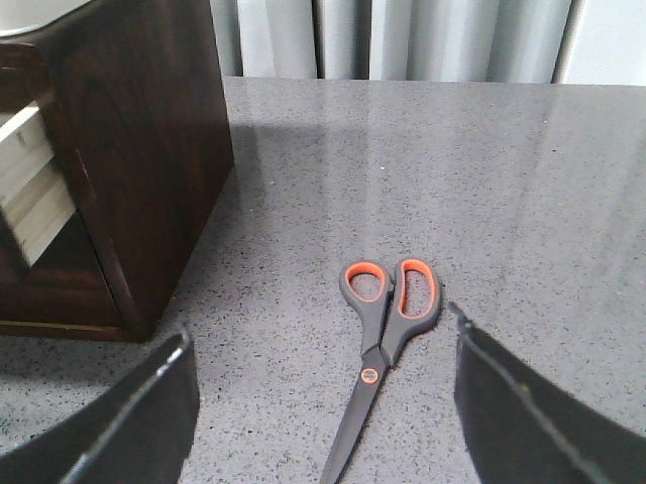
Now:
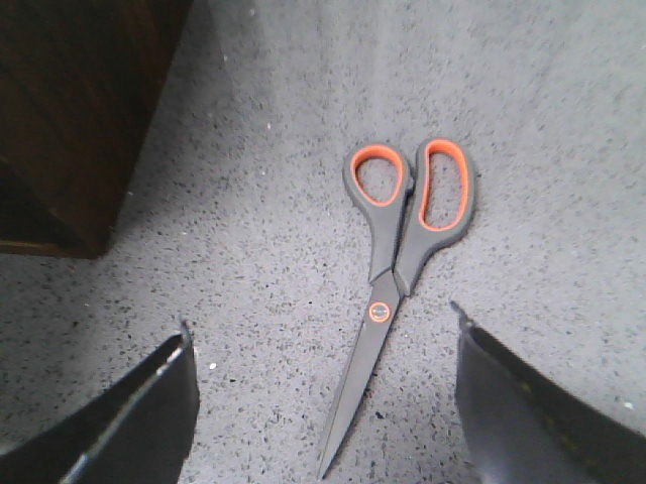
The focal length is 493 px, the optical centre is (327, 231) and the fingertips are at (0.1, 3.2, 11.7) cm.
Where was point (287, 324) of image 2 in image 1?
[295, 389]
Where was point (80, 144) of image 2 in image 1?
[151, 250]
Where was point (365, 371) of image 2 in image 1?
[359, 420]
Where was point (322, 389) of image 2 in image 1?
[324, 437]
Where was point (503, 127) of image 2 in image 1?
[459, 254]
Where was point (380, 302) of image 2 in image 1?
[370, 368]
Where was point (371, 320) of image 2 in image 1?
[363, 381]
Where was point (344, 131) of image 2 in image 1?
[340, 256]
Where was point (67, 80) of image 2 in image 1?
[150, 204]
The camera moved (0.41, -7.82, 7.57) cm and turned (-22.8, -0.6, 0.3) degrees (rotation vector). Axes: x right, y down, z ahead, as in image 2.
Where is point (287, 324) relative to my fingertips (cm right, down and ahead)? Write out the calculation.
Same point in image 1: (295, 389)
Lens distortion: small
Corrected for the turn = (295, 389) rotated by (22.8, 0.6, -0.3) degrees = (302, 188)
Disparity in y = 188 − 324 = -136 px
Pixels from centre = 188 − 231 = -43 px
Depth = (focal length × move down − pixels from centre × move ahead) ÷ disparity = (493 × (-7.82) − (-43) × 7.57) ÷ (-136) = (-3855.26 − (-325.51)) ÷ (-136) = -3529.75 ÷ (-136) = 26.0 cm
Right of the camera = (x − centre x) × depth ÷ focal length = (287 − 327) × 26.0 ÷ 493 = -2.1 cm
Down from the camera = (y − centre y) × depth ÷ focal length = (324 − 231) × 26.0 ÷ 493 = 4.9 cm
Offset = (right, down, depth) − fingertips = (-2.1, 4.9, 26.0) − (0.1, 3.2, 11.7) = (-2.2, 1.7, 14.3) cm
Between the fingers? no
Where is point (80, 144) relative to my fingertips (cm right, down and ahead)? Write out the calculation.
Same point in image 1: (151, 250)
Lens distortion: small
Corrected for the turn = (151, 250) rotated by (22.8, 0.6, -0.3) degrees = (145, 47)
Disparity in y = 47 − 144 = -97 px
Pixels from centre = 47 − 231 = -184 px
Depth = (focal length × move down − pixels from centre × move ahead) ÷ disparity = (493 × (-7.82) − (-184) × 7.57) ÷ (-97) = (-3855.26 − (-1392.88)) ÷ (-97) = -2462.38 ÷ (-97) = 25.4 cm
Right of the camera ≈ -12.6 cm
Down from the camera ≈ -4.4 cm
Offset = (right, down, depth) − fingertips = (-12.6, -4.4, 25.4) − (0.1, 3.2, 11.7) = (-12.7, -7.6, 13.7) cm
Between the fingers? no
